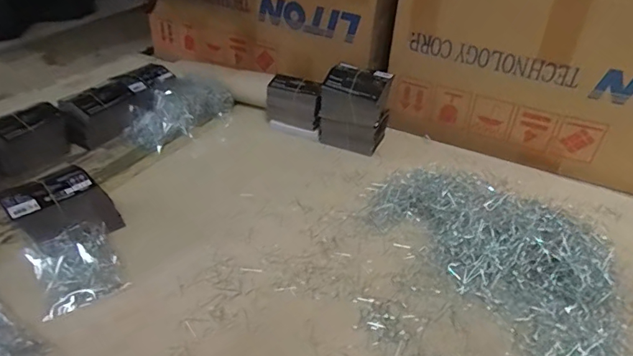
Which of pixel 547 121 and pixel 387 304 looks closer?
pixel 387 304

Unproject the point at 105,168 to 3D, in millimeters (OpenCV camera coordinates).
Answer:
(-333, -14, 718)

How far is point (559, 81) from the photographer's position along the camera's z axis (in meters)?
0.701

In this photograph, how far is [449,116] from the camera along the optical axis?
0.828m

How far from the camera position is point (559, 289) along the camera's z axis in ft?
1.722

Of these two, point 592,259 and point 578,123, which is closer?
point 592,259

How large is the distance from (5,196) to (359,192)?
459 millimetres

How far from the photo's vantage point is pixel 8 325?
1.508 ft

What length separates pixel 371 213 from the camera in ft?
2.140

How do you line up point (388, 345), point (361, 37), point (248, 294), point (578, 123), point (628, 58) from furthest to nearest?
1. point (361, 37)
2. point (578, 123)
3. point (628, 58)
4. point (248, 294)
5. point (388, 345)

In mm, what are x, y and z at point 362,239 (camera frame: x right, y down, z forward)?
(63, 84, 614)

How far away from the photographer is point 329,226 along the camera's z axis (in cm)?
63.4

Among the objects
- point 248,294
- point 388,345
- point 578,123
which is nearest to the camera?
point 388,345

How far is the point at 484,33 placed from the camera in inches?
28.27

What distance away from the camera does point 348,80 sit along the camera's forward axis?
731mm

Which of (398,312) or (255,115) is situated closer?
(398,312)

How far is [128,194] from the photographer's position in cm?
67.6

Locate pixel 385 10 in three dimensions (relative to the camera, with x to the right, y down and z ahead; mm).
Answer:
(121, -294, 798)

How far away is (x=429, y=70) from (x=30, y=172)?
2.160 ft

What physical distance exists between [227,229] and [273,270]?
96 millimetres

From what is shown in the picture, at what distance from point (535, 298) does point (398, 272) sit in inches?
6.23

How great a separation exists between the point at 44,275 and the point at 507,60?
28.00 inches

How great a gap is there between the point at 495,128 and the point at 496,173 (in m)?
0.091
